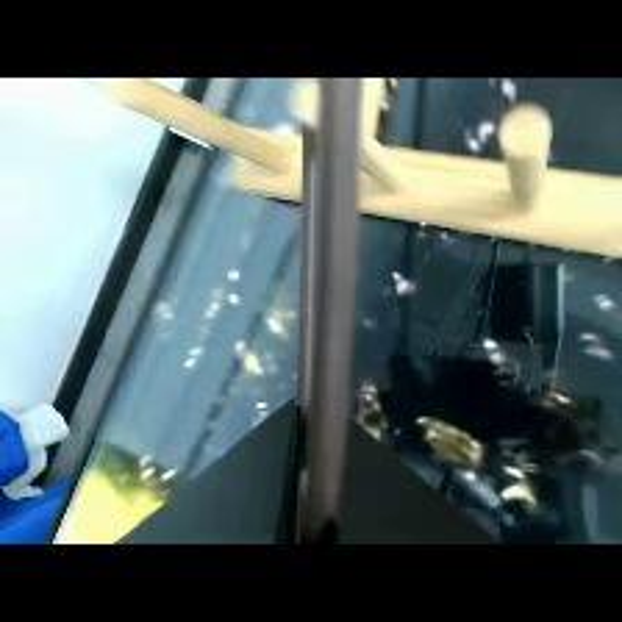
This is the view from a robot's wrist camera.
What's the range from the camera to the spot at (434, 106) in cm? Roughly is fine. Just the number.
23

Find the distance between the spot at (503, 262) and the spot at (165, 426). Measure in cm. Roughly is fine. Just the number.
14

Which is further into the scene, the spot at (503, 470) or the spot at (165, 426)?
spot at (165, 426)

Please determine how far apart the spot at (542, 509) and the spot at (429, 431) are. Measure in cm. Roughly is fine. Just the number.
4

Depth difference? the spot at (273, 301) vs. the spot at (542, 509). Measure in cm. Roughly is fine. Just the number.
4

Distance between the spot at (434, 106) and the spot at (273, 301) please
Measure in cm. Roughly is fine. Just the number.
9

